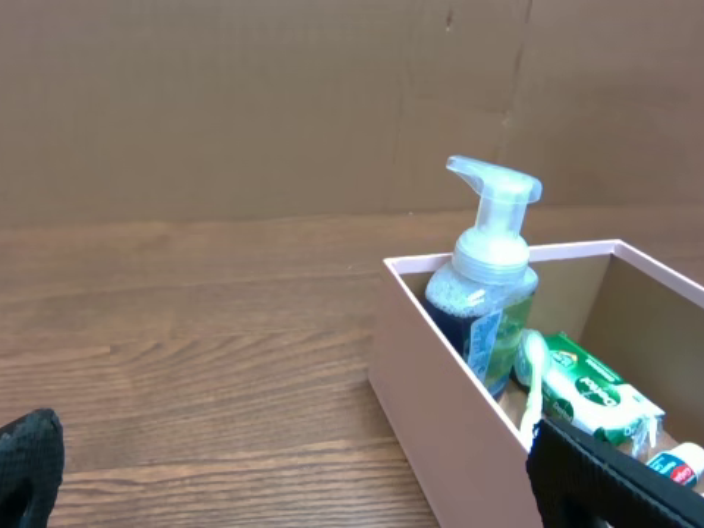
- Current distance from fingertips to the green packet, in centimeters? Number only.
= 29.4
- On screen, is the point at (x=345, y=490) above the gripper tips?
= no
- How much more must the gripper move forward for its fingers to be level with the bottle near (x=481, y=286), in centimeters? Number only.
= 17.4
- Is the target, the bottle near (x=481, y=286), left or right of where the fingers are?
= right
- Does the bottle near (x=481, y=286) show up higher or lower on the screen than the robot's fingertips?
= higher
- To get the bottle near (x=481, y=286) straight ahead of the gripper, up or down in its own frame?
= down
